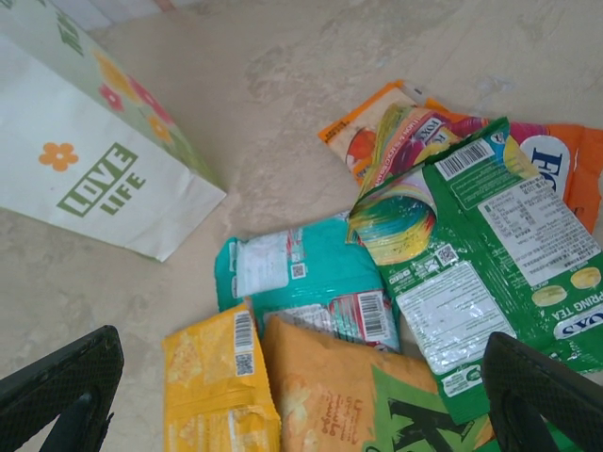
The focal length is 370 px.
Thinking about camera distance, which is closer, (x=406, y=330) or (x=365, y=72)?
(x=406, y=330)

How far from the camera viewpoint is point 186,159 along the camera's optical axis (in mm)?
367

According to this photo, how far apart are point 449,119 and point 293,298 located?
0.194 m

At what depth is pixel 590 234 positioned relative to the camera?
0.228 meters

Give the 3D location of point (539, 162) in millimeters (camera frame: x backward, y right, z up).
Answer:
(-265, 173, 44)

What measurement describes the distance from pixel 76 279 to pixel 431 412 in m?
0.443

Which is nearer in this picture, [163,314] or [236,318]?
[236,318]

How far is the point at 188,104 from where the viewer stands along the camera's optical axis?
0.496 metres

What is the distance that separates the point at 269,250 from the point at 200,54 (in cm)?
34.9

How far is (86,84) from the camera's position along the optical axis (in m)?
0.274

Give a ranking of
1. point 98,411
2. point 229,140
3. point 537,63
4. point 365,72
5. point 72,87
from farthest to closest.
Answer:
point 229,140
point 365,72
point 537,63
point 72,87
point 98,411

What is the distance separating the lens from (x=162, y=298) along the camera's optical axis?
40.2 cm

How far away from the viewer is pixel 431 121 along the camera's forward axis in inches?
11.89

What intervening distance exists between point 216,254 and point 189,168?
0.308ft

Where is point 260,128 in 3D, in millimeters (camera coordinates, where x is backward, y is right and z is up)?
(-424, -44, 109)

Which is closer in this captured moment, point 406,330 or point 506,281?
point 506,281

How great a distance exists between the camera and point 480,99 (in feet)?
1.060

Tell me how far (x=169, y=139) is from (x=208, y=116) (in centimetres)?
12.5

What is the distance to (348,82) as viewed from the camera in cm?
39.2

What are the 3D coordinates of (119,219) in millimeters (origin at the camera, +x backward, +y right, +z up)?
(-345, -168, 4)

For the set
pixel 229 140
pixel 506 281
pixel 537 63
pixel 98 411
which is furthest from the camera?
pixel 229 140

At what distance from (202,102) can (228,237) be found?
205 millimetres

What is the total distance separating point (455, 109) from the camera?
329mm
